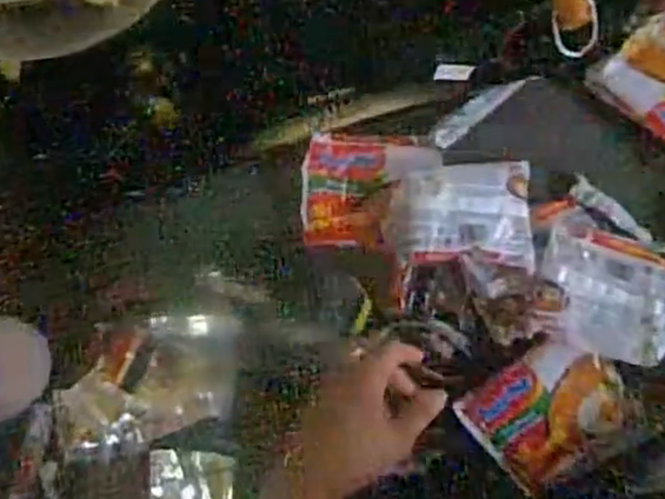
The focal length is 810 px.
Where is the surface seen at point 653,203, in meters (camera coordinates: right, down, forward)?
(0.283, -0.041, 0.731)

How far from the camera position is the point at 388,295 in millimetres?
737

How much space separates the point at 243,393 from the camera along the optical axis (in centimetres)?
74.5

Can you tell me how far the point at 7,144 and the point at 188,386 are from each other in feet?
0.891

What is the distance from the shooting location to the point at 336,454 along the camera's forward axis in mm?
738

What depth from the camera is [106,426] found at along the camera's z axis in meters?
0.748

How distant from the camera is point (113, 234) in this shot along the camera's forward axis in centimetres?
73.6

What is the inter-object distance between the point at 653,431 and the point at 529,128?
28.1 centimetres

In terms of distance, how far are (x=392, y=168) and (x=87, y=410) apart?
1.188ft

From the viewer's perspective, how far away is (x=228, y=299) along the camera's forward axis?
74.4 cm

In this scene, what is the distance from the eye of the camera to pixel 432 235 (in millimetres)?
677

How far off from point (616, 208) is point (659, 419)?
184mm

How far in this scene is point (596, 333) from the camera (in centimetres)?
70.1

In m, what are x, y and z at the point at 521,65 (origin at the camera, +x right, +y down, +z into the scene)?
(0.166, -0.162, 0.722)

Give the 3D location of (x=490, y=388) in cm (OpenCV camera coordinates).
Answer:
(13.7, 12.2, 71.6)

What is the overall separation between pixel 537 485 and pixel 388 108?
350 millimetres

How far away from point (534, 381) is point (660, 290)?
12.9cm

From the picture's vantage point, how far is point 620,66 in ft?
2.335
